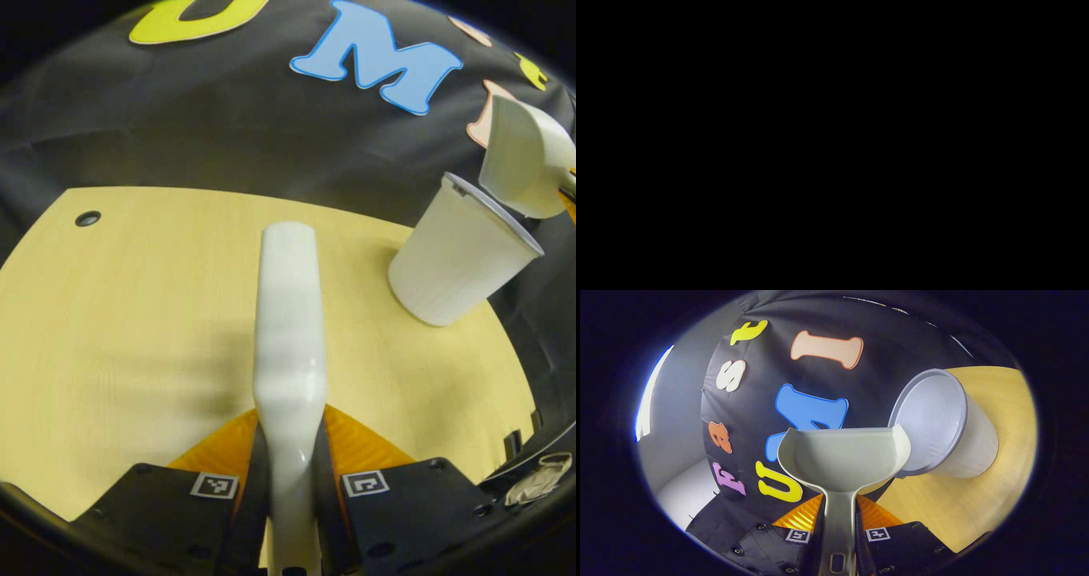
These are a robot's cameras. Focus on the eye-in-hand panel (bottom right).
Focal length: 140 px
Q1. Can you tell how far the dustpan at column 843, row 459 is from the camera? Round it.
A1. 19 centimetres.

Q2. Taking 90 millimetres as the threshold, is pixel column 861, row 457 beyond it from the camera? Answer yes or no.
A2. Yes.

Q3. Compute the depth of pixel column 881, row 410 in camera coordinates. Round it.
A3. 48 centimetres.

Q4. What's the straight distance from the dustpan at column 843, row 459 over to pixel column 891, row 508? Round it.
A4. 48 centimetres.

